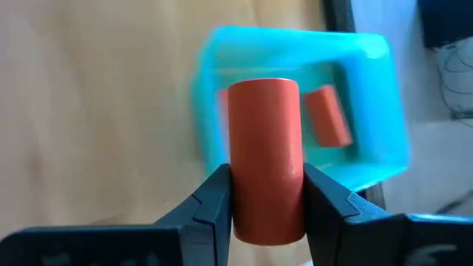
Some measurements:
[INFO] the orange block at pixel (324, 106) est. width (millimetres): 31
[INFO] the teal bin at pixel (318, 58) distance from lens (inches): 10.0
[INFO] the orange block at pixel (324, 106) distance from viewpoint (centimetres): 23.8
